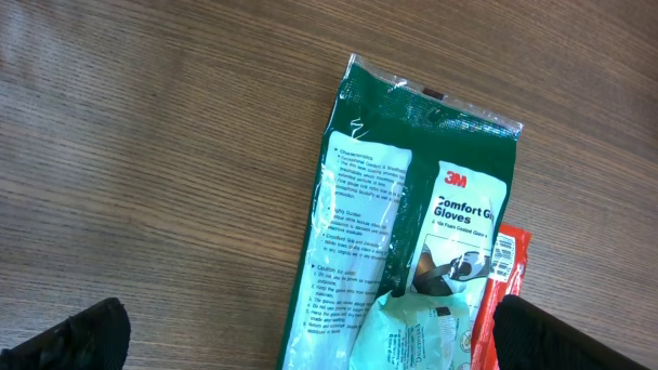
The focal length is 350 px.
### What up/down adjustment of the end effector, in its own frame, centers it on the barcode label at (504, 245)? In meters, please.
down 0.064 m

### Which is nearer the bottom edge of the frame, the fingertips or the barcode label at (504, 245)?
the fingertips

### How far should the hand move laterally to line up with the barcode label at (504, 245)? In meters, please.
right 0.131 m

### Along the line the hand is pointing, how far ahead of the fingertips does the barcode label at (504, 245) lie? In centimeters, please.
12.8 cm

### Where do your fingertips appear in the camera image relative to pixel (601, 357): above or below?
above

